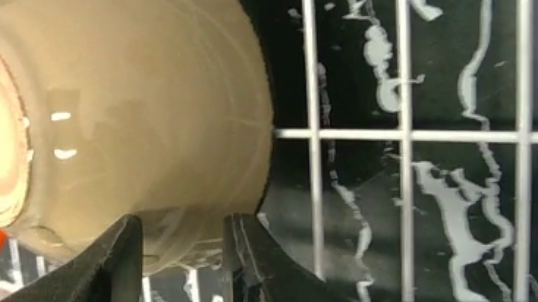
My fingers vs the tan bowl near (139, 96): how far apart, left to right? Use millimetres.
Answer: 10 mm to the left
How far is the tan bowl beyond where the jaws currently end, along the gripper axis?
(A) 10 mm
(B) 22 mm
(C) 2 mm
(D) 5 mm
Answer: B
